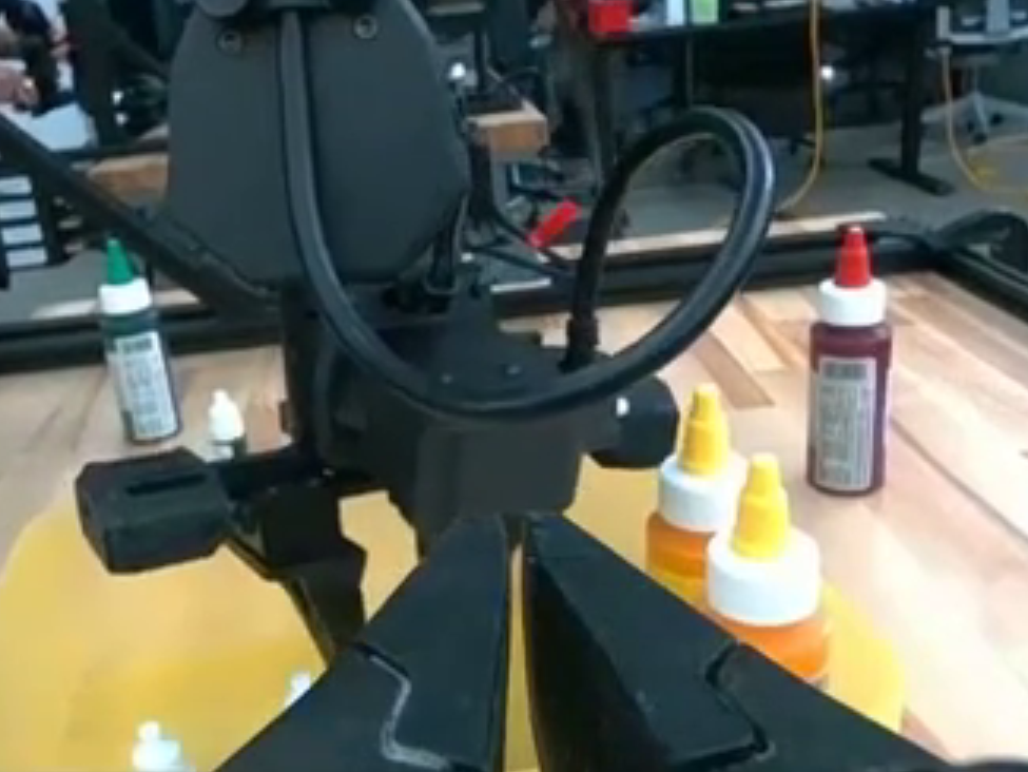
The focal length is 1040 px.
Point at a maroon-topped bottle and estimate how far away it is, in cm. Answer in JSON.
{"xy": [849, 333], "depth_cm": 44.4}
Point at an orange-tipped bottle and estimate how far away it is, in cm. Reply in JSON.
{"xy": [763, 552], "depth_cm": 25.1}
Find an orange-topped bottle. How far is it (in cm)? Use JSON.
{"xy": [700, 473], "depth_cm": 29.5}
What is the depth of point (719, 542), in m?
0.264
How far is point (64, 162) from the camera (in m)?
0.742
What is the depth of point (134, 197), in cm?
174.6
